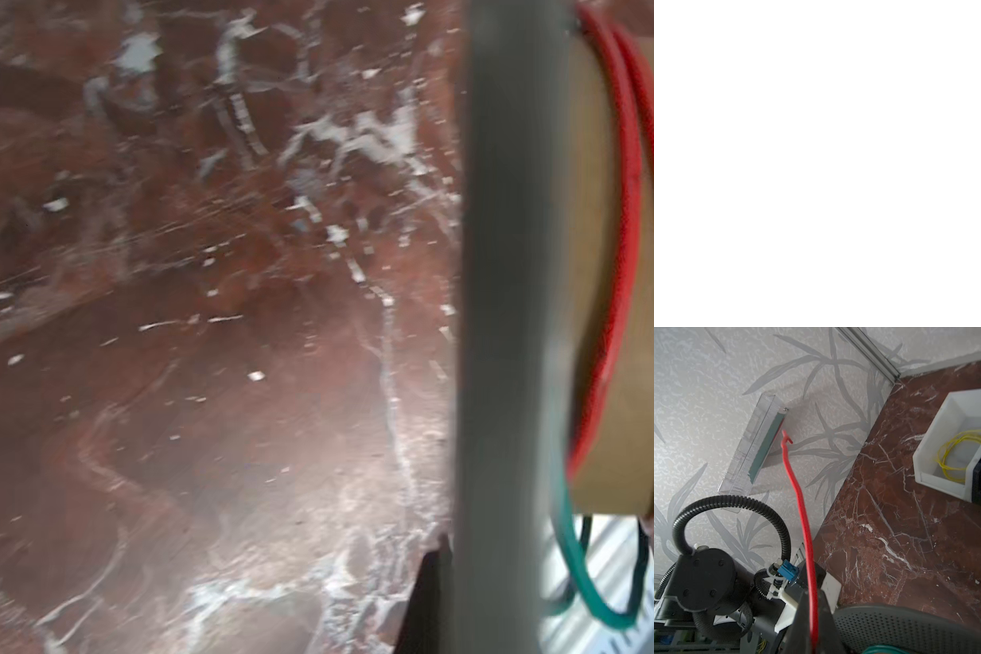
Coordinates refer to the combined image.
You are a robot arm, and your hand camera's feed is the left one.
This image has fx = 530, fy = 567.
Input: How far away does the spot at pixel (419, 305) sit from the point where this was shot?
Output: From the lens, the spot at pixel (419, 305) is about 32.5 cm away.
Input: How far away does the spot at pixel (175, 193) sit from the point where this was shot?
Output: From the lens, the spot at pixel (175, 193) is about 29.0 cm away.
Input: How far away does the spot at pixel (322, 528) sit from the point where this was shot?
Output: From the lens, the spot at pixel (322, 528) is about 31.0 cm away.
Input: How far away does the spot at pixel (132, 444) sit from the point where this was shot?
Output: From the lens, the spot at pixel (132, 444) is about 28.6 cm away.
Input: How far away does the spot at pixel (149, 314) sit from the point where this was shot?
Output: From the lens, the spot at pixel (149, 314) is about 28.7 cm away.
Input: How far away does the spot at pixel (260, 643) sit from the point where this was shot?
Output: From the lens, the spot at pixel (260, 643) is about 30.1 cm away.
